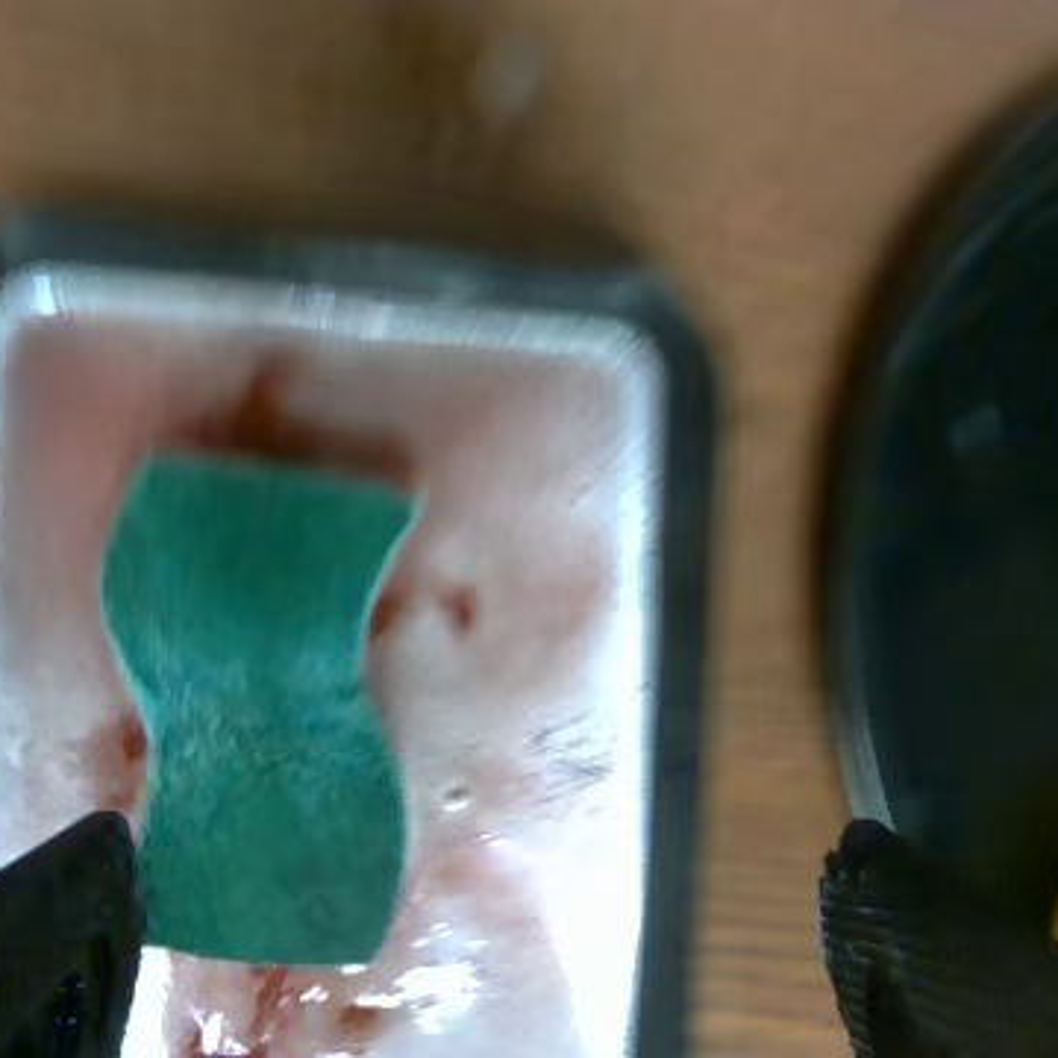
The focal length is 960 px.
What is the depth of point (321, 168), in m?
0.26
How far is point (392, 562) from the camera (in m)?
0.25
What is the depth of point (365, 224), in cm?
26.1
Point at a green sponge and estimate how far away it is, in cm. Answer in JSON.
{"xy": [251, 553], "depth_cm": 22.9}
